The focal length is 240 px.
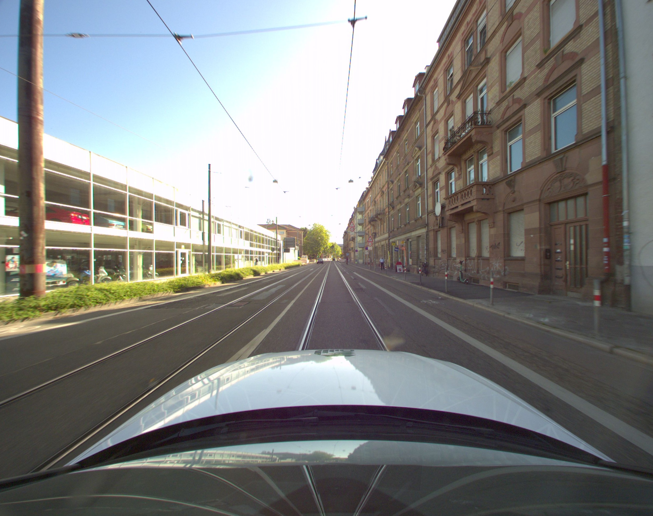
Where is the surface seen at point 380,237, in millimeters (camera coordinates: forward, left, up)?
(38263, -7730, 2980)

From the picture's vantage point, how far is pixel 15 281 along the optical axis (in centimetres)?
1054

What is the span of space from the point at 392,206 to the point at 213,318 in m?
26.8

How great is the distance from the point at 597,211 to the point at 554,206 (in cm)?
196

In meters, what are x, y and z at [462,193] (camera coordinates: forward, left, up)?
(12.71, -6.82, 3.25)

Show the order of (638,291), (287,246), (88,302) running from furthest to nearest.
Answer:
(287,246)
(88,302)
(638,291)

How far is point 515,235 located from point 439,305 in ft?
18.1

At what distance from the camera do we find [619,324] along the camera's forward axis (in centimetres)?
525

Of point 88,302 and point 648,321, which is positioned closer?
point 648,321

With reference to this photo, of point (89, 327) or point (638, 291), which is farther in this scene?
point (638, 291)

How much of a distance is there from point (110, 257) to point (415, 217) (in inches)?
1686

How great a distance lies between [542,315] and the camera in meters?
6.11

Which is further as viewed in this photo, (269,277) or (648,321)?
(269,277)

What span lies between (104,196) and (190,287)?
34.9 feet

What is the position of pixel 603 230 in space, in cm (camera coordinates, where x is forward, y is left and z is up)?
(673, -751, 70)

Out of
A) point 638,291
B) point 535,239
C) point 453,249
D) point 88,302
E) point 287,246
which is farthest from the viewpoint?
point 287,246

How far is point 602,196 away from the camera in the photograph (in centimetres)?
673

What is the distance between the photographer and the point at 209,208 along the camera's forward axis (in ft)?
77.6

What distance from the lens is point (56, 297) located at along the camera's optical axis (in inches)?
298

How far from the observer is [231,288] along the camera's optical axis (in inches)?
516

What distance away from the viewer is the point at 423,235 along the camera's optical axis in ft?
66.2

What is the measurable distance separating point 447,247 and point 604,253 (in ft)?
31.2

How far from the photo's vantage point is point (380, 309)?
23.8ft
